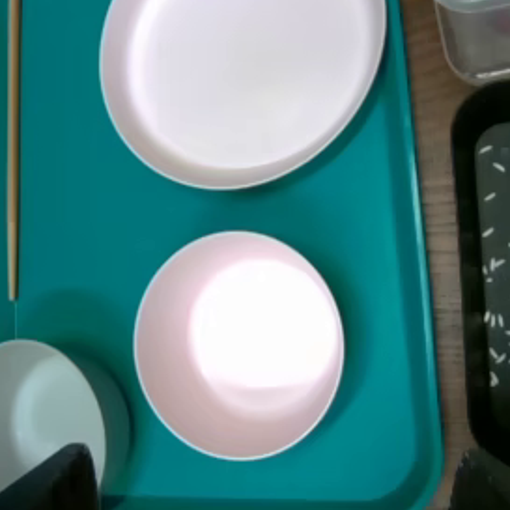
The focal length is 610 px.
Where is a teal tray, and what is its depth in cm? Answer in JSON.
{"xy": [109, 219], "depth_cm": 41.0}
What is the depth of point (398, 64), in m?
0.341
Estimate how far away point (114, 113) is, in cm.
38.6
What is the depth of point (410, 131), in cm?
33.2
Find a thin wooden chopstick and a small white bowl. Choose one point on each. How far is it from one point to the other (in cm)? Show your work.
Thin wooden chopstick: at (12, 0), depth ≈ 44.9 cm
Small white bowl: at (236, 318), depth ≈ 35.7 cm
Offset across the image ≈ 28.5 cm
Depth offset = 44.9 - 35.7 = 9.2 cm
Distance = √(offset across the image² + depth offset²) = √(28.5² + 9.2²) = 29.9 cm
